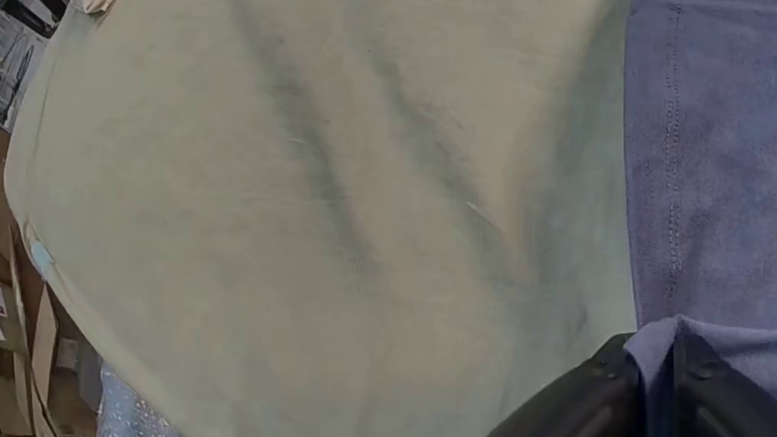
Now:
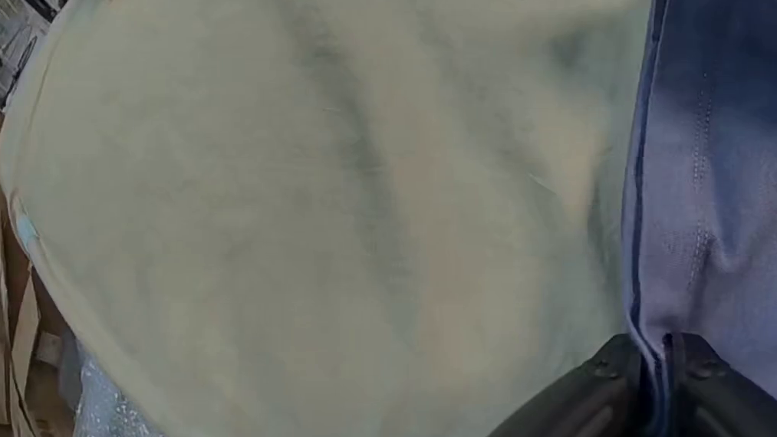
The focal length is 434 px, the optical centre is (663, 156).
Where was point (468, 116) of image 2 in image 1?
[419, 141]
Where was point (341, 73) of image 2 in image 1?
[309, 101]
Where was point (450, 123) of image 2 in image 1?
[403, 148]
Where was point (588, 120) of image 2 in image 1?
[526, 141]
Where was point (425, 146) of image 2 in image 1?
[383, 171]
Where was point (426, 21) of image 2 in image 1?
[381, 46]
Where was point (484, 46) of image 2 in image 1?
[432, 70]
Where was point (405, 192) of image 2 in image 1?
[368, 214]
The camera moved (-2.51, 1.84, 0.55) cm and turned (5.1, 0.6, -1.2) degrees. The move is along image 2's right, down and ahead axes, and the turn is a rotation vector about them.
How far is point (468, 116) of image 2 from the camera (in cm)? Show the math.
Same point in image 1: (419, 141)
Lens distortion: too large to triangulate
Estimated depth ≈ 13.5 cm
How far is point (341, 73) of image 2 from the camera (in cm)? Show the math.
Same point in image 1: (309, 101)
Lens distortion: too large to triangulate
Estimated depth ≈ 13.5 cm
